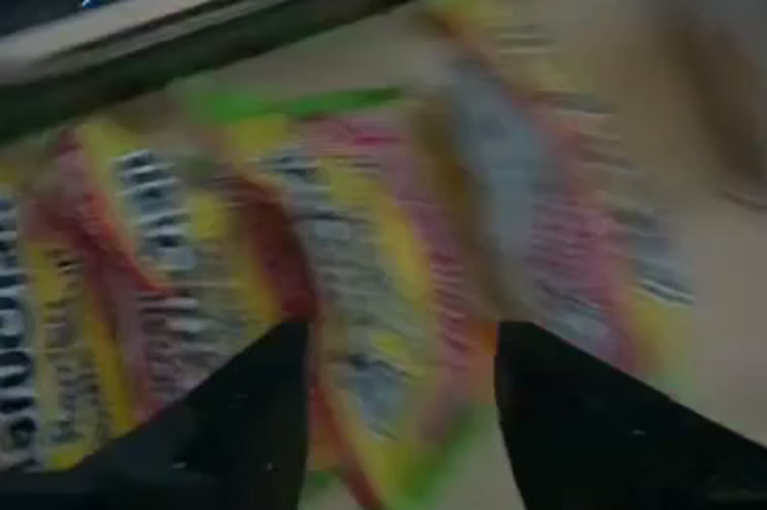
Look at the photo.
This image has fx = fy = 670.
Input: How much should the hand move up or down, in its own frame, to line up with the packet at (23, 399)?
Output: 2.8 centimetres down
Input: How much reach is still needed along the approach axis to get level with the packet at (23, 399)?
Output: roughly 2.8 centimetres
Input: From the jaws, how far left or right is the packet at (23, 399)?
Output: 8.2 centimetres left
